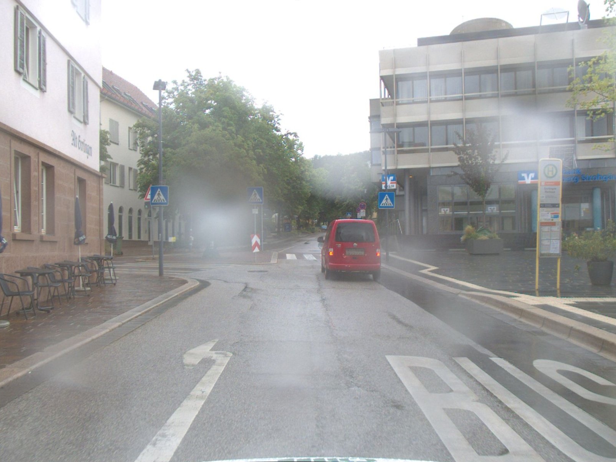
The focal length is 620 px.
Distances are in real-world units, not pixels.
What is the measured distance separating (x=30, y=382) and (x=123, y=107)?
145ft

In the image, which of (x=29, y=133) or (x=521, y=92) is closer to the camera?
(x=29, y=133)

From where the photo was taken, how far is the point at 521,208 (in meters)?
40.8

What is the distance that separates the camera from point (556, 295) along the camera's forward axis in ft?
42.0

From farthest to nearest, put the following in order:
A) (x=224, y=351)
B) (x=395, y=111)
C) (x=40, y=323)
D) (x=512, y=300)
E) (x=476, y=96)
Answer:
1. (x=476, y=96)
2. (x=395, y=111)
3. (x=512, y=300)
4. (x=40, y=323)
5. (x=224, y=351)

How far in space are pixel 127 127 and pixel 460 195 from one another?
25789mm

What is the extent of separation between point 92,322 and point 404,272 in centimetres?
1420

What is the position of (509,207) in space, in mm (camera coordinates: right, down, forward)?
(13262, -1488, 41116)

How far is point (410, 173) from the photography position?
50740 mm

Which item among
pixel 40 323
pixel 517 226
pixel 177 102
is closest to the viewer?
pixel 40 323

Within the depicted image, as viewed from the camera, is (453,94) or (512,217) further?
(453,94)

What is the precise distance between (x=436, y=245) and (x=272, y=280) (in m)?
18.8

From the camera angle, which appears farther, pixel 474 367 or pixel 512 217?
pixel 512 217

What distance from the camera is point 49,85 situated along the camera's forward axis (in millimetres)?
13545

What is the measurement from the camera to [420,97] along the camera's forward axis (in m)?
46.6

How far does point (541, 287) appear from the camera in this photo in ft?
50.9

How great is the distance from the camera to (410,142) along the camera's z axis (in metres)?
52.4

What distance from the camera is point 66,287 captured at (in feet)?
46.7

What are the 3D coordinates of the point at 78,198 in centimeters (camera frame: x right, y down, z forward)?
(-546, -75, 1468)

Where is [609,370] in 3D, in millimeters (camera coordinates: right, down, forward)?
(3456, 1526, 7219)

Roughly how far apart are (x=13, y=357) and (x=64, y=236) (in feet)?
24.6

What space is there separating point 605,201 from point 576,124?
6162mm

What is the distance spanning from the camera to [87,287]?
15.7 metres
